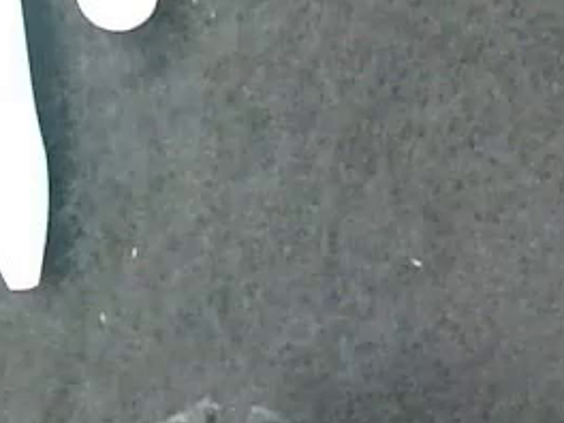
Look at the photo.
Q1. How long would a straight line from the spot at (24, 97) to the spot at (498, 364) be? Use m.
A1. Roughly 0.077 m

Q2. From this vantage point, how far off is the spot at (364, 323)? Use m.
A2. Roughly 0.137 m

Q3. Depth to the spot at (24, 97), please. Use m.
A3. Roughly 0.141 m

